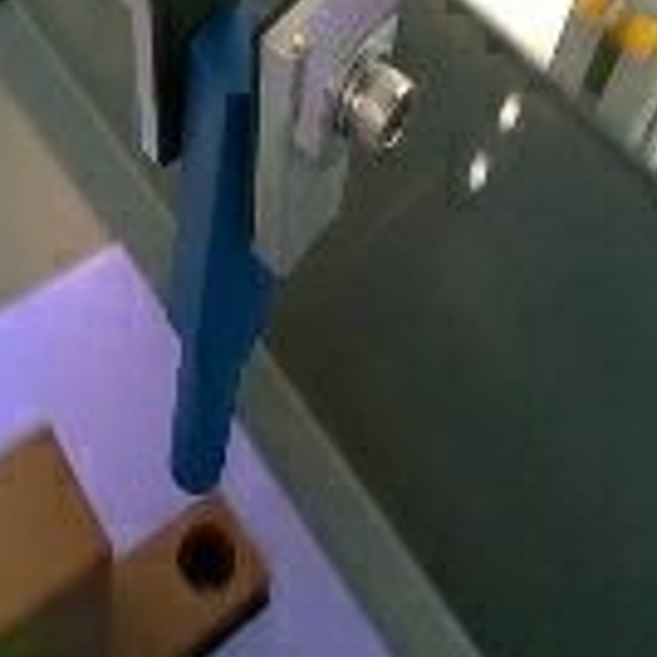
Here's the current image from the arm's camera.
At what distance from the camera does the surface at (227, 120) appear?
I'd estimate 139 millimetres.

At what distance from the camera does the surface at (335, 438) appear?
I'd estimate 353 millimetres.

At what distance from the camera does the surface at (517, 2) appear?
I'd estimate 310 millimetres.

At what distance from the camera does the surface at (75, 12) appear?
I'd estimate 434 millimetres.

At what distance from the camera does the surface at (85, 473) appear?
I'd estimate 258 millimetres.

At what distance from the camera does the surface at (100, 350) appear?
I'd estimate 286 millimetres.

